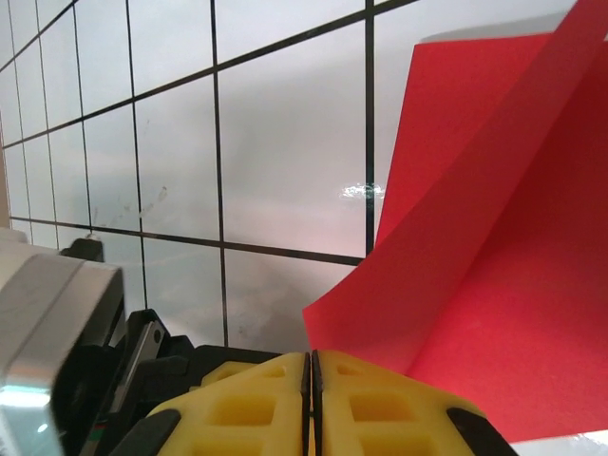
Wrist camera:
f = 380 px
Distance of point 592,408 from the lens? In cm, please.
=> 10.8 cm.
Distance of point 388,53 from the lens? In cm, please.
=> 14.3 cm.
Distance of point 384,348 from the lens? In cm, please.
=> 15.1 cm.
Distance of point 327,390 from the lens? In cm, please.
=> 6.9 cm.
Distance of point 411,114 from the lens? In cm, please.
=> 13.9 cm.
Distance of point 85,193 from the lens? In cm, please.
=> 35.5 cm.
